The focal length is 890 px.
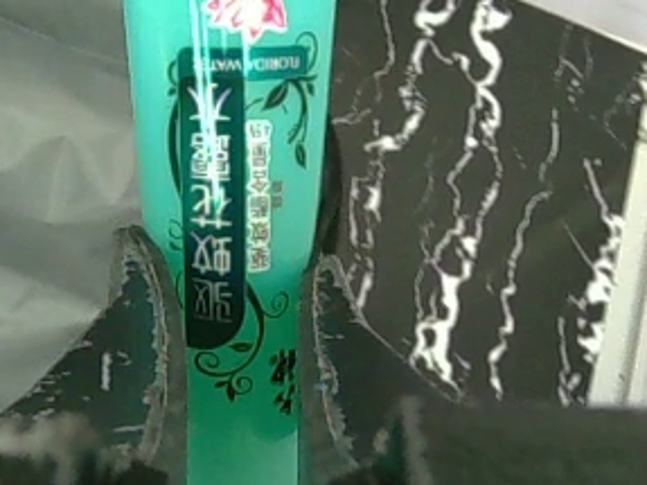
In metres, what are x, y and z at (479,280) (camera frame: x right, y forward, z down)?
(0.094, 0.552, 0.022)

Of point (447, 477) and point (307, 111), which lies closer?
point (447, 477)

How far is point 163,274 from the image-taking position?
125 millimetres

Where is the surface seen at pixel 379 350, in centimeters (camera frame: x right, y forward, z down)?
(0.6, 10.0, 1.2)

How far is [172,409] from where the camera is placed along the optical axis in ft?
0.284

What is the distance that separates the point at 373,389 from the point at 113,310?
0.127ft

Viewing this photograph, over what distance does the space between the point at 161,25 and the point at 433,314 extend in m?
0.437

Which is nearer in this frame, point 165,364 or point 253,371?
point 165,364

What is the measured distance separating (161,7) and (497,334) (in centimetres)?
45.4

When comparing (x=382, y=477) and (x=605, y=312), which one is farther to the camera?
(x=605, y=312)

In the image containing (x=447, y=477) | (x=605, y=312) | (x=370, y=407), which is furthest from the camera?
(x=605, y=312)

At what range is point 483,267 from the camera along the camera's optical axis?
21.85 inches

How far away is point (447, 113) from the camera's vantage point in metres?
0.580

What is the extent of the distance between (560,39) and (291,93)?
1.753ft

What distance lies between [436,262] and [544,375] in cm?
9.2

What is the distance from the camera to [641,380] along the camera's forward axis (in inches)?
22.53

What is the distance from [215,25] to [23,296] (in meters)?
0.380

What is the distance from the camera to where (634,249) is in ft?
1.937

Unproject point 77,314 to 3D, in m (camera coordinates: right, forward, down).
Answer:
(-0.129, 0.463, 0.038)

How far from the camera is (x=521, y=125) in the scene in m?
0.589

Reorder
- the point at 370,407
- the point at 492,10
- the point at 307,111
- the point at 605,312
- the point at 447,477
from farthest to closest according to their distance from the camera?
the point at 492,10
the point at 605,312
the point at 307,111
the point at 370,407
the point at 447,477

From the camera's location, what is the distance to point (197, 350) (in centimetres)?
10.0

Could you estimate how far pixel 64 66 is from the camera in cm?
48.9
